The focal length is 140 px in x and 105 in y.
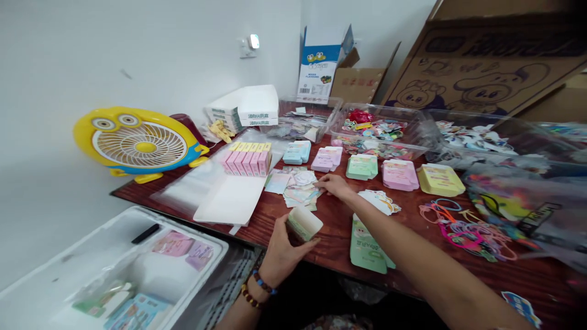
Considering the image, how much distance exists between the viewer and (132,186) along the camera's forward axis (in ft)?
1.589

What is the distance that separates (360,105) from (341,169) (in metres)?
0.516

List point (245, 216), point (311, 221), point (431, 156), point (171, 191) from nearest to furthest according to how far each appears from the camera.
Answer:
point (311, 221)
point (245, 216)
point (171, 191)
point (431, 156)

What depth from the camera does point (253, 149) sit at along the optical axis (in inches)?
19.11

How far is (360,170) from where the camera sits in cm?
47.2

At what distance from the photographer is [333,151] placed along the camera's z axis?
21.22 inches

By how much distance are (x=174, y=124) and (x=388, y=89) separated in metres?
1.023

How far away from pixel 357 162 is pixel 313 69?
33.50 inches

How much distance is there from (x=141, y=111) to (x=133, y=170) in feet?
0.937

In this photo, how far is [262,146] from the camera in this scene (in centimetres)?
50.1

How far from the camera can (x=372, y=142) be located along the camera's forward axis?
0.611 m

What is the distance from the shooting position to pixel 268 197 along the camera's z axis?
43.8 cm

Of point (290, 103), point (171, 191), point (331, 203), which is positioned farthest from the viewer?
point (290, 103)

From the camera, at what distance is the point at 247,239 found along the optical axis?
0.341m

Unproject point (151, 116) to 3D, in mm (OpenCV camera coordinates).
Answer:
(-369, -170, 382)

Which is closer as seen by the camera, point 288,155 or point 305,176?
point 305,176

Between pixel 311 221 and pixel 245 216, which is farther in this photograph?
pixel 245 216

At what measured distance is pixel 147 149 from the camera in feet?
1.344

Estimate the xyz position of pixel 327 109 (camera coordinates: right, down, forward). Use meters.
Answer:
(0.241, -0.460, 0.901)

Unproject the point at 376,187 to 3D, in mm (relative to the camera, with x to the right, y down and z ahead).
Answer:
(287, 99, 471)

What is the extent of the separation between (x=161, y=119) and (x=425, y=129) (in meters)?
0.901

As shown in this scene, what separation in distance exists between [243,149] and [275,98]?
28.9 centimetres

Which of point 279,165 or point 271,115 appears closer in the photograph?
point 271,115
